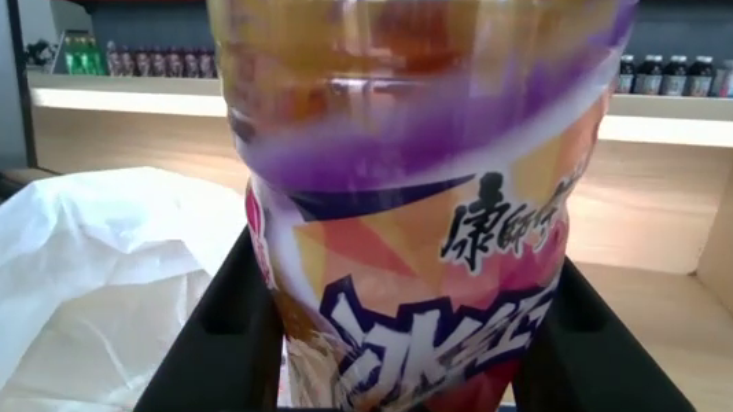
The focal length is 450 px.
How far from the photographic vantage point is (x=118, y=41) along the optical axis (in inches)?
70.01

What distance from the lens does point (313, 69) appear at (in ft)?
0.183

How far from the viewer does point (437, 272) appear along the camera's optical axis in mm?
67

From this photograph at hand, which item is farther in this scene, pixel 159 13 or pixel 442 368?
pixel 159 13

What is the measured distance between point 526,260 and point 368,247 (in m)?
0.025

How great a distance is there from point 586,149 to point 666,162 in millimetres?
427

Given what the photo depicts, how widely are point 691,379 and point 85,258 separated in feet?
1.509

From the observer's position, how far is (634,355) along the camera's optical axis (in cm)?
7.5

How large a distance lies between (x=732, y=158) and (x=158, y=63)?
67.92 inches

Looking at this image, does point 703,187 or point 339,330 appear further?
point 703,187

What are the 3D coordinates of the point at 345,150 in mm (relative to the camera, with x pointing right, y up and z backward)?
(-3, 7, -59)

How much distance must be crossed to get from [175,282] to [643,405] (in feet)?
1.239

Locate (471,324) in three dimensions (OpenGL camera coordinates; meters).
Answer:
(0.017, -0.019, -0.073)

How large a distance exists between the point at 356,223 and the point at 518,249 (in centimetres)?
2.5

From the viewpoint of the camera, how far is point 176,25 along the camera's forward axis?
174.5 centimetres

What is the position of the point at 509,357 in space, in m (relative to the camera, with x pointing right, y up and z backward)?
(0.026, -0.028, -0.081)

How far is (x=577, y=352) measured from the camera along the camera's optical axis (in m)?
0.075

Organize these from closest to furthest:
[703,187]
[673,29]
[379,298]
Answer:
[379,298], [703,187], [673,29]

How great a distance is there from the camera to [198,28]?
175.1 cm

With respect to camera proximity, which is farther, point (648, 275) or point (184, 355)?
point (648, 275)

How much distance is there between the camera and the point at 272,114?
61mm

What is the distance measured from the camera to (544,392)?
0.078 m

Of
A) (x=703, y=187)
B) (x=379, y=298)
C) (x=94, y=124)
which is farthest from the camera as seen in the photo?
(x=94, y=124)
